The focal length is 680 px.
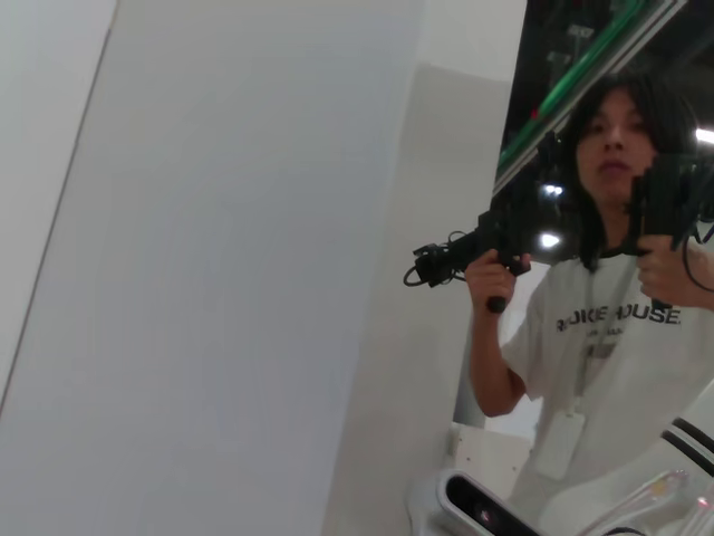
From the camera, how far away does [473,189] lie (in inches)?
81.56

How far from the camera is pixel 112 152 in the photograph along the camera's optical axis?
0.84 m

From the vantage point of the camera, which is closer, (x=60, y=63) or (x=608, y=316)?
(x=60, y=63)

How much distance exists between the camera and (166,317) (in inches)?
31.89

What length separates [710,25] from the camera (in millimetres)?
4245

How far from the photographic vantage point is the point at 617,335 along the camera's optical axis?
1.05 metres

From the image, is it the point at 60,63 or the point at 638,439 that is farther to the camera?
the point at 638,439

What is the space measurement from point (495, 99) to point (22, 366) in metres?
1.71

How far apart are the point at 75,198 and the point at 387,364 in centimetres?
124.1

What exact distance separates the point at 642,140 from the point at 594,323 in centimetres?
29.9

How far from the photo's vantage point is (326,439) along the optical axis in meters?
0.81

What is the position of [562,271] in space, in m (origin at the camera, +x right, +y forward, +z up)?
(0.366, 1.175, -0.001)

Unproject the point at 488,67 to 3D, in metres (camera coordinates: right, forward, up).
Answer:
(0.435, 2.153, 0.642)

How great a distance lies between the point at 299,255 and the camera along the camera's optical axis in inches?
33.37

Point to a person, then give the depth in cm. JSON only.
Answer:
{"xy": [609, 314], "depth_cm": 107.9}

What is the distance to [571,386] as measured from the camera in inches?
42.78

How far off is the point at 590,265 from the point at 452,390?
896 millimetres

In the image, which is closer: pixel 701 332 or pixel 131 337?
pixel 131 337
